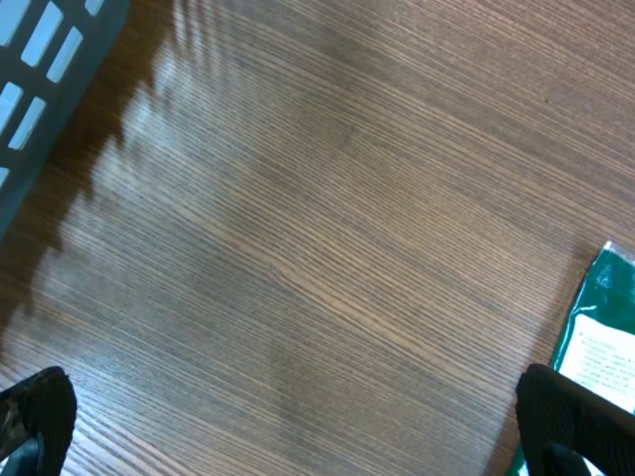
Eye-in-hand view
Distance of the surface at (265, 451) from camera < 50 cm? Yes
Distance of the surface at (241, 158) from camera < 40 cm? Yes
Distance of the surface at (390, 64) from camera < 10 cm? No
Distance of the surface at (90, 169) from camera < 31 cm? Yes
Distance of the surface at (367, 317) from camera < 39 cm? Yes
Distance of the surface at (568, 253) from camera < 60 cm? Yes
